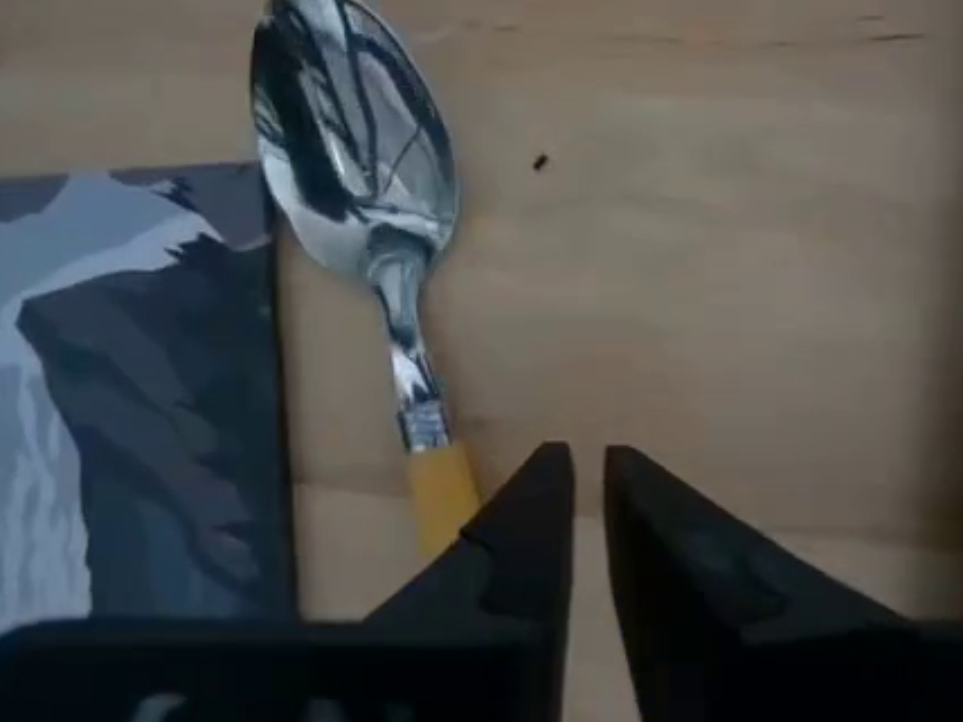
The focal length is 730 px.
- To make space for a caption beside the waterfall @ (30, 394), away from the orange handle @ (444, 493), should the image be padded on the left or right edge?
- left
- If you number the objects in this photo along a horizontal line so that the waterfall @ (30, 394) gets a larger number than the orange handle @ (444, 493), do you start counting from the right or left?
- right
